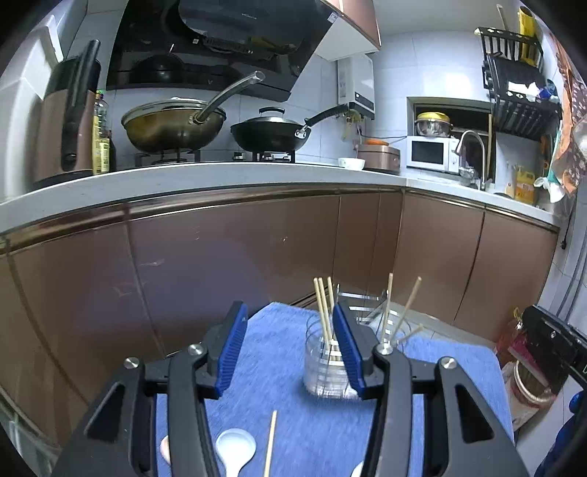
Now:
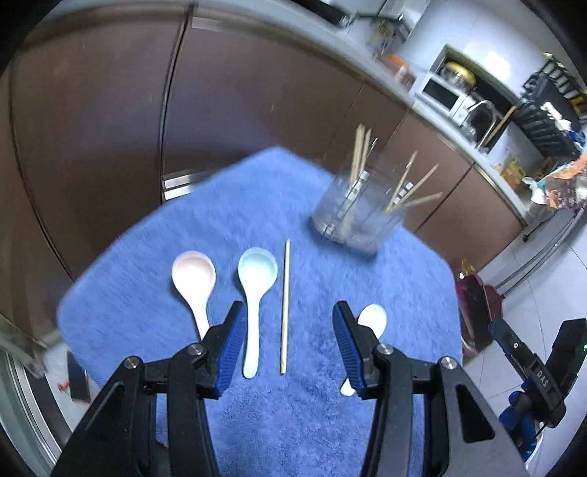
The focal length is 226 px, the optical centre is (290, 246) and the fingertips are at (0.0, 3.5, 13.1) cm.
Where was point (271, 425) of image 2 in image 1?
out of view
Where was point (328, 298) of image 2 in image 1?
[317, 462]
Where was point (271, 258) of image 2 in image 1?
[247, 436]
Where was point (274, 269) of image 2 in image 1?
[252, 445]
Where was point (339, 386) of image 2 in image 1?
out of view
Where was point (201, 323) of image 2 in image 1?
out of view
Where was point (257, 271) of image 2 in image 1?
[235, 448]
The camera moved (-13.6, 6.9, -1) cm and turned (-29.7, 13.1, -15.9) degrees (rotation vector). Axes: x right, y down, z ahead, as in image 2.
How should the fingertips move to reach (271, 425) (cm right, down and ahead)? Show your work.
Same point in image 1: out of view, so can't triangulate
Depth by eye ≈ 17.6 cm
Right of the camera ≈ -2.0 cm
Down from the camera ≈ 18.3 cm
Offset = (right, down, depth) - fingertips = (-2.0, 18.3, 17.6) - (0.0, 3.5, 13.1) = (-2.0, 14.8, 4.5) cm
Would the fingertips close on that exact spot? no
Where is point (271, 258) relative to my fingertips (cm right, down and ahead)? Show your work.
Same point in image 1: (247, 436)
Lens distortion: too large to triangulate
Depth by eye ≈ 28.3 cm
Right of the camera = (x - centre x) × depth / focal length = (271 - 290) × 28.3 / 226 = -2.4 cm
Down from the camera = (y - centre y) × depth / focal length = (258 - 246) × 28.3 / 226 = 1.5 cm
Offset = (right, down, depth) - fingertips = (-2.4, 1.5, 28.3) - (0.0, 3.5, 13.1) = (-2.4, -2.0, 15.2) cm
Would the fingertips close on that exact spot? no
